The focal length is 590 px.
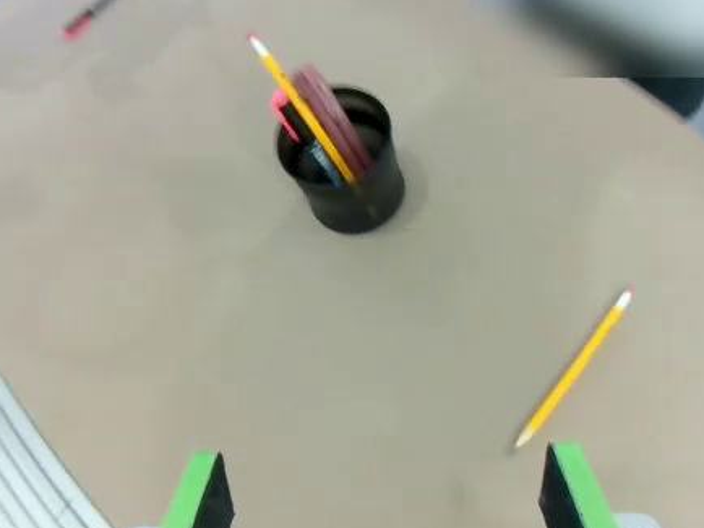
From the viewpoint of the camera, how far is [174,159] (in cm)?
54.2

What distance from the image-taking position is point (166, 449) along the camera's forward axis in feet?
1.51

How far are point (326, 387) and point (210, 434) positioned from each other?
0.346ft

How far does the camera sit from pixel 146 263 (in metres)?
0.51

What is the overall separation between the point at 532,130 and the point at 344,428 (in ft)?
0.97

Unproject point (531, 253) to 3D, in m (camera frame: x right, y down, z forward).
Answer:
(0.142, -0.009, 0.454)

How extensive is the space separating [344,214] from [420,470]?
7.98 inches

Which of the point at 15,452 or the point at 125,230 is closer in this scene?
the point at 125,230

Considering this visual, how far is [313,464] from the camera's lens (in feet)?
1.43

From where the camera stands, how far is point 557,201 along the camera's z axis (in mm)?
463

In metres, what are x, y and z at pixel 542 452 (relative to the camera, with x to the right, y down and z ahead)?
(0.141, 0.140, 0.407)

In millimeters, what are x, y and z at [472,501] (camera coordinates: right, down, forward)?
(89, 175, 406)

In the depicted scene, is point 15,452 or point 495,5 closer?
point 495,5

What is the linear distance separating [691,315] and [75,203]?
1.885 ft

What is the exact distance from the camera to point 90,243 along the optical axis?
533mm

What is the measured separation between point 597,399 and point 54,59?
68.5 cm

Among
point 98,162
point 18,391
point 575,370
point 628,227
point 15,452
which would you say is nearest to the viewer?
point 575,370

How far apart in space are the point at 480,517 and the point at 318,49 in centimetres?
44.4

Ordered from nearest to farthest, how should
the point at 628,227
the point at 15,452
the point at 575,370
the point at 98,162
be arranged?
the point at 575,370
the point at 628,227
the point at 98,162
the point at 15,452

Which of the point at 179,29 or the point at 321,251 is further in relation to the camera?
the point at 179,29

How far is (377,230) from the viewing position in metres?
0.48

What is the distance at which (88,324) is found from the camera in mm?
507

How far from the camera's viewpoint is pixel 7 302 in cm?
53.4
